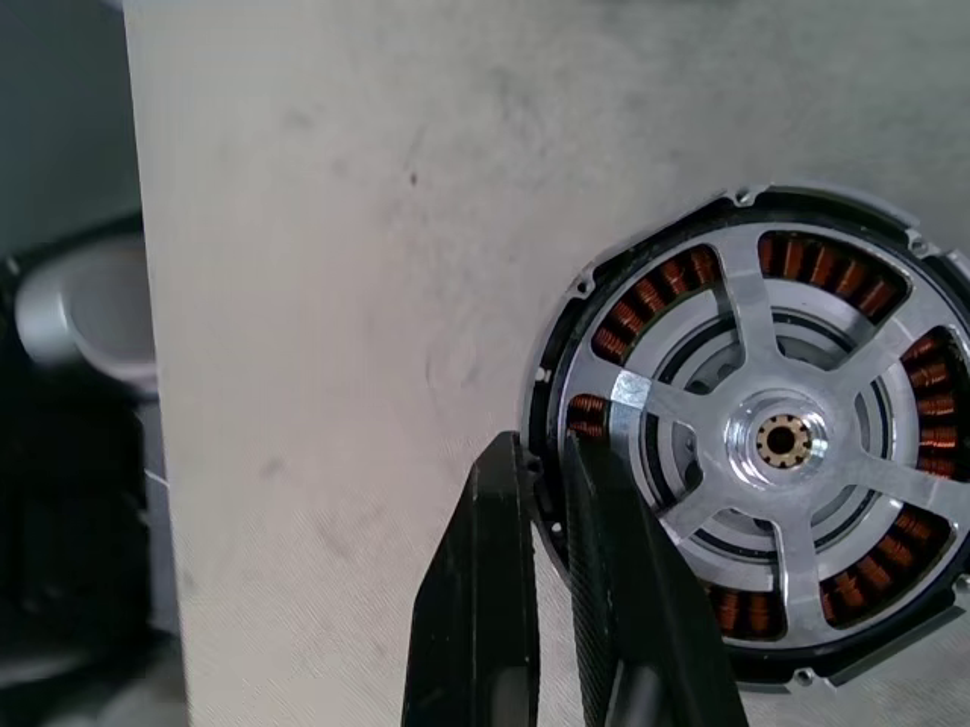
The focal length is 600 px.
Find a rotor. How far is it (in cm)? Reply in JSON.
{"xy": [781, 439], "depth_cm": 9.0}
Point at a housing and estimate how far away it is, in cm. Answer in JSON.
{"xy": [564, 326], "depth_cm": 9.7}
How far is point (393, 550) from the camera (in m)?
0.185
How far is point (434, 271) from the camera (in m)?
0.193
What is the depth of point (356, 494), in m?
0.190
